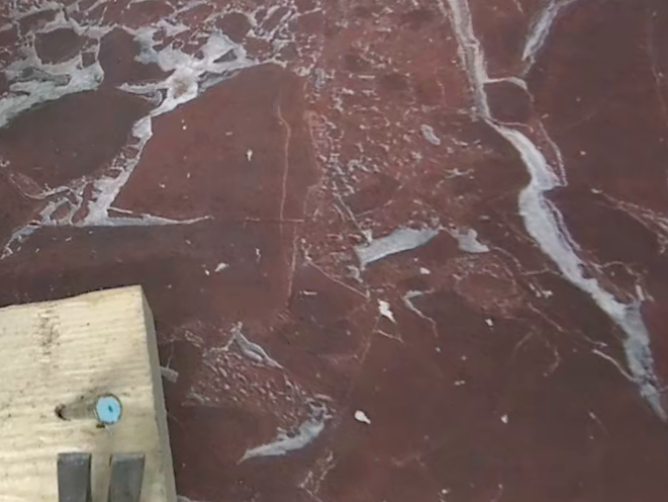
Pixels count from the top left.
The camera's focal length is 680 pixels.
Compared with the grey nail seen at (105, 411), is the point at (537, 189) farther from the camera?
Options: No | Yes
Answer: Yes
